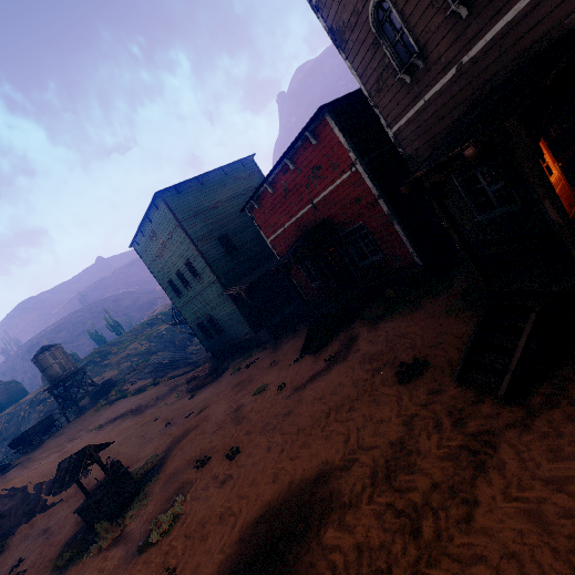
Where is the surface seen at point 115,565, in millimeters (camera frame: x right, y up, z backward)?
(-4137, -6684, -8172)

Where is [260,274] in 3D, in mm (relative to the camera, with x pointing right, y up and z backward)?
(-1609, 739, -20743)

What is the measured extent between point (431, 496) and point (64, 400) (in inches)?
1277

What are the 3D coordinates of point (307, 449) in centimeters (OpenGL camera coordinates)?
(43, -365, -788)

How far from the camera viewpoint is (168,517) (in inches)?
333

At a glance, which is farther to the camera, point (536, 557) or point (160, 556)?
point (160, 556)

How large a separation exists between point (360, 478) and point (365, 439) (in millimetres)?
995

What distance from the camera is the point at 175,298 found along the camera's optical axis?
26.9 meters

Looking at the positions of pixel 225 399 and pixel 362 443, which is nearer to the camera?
pixel 362 443

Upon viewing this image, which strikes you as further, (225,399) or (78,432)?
(78,432)

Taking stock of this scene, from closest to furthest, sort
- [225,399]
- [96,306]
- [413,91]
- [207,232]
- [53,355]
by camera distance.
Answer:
[413,91]
[225,399]
[207,232]
[53,355]
[96,306]

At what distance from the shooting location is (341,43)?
9826 mm

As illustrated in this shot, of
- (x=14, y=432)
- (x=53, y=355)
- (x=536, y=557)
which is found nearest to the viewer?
(x=536, y=557)

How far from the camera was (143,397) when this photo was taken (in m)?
26.7

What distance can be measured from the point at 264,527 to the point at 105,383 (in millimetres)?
33707

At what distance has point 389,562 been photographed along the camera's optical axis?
4355 mm

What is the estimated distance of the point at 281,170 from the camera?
49.1 ft

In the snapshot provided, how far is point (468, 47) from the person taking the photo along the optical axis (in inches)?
272

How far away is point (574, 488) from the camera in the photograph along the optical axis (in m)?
3.93

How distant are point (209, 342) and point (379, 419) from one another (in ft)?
69.5

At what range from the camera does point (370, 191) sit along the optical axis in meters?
12.2

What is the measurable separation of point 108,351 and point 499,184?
50.5 meters

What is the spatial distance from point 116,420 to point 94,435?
165 cm
